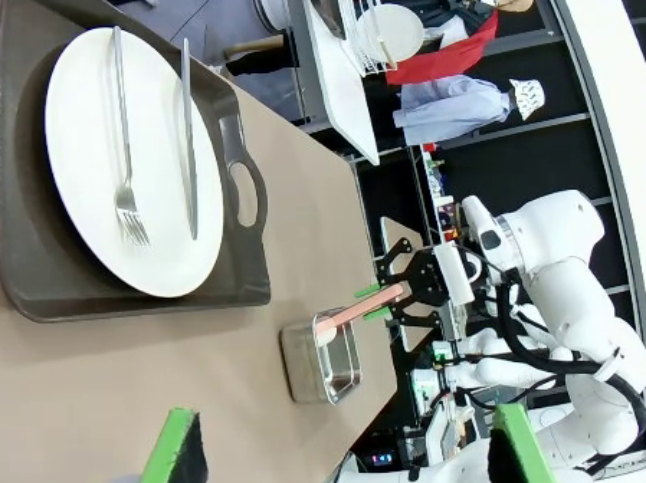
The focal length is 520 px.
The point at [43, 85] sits 364 millimetres from the camera.
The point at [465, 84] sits 3009 millimetres from the camera.
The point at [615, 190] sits 4091 millimetres from the camera.
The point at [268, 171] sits 784 millimetres from the camera.
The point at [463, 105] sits 2964 millimetres from the camera.
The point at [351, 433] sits 873 millimetres from the camera.
